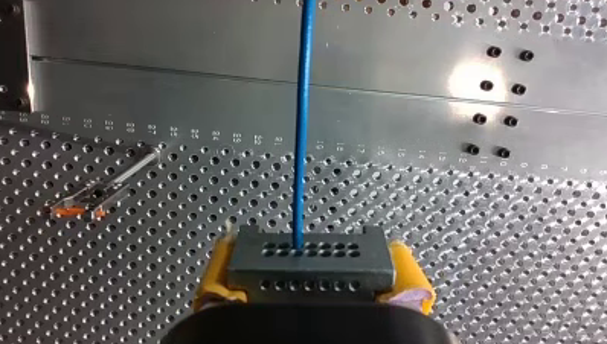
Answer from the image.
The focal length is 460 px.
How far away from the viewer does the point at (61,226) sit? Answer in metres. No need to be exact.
0.46m
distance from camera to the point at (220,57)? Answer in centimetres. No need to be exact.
42cm
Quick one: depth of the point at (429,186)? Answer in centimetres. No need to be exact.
45cm
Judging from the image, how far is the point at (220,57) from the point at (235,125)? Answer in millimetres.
63mm
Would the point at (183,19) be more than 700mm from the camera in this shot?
No
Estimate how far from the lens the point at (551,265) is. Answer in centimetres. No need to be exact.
48cm
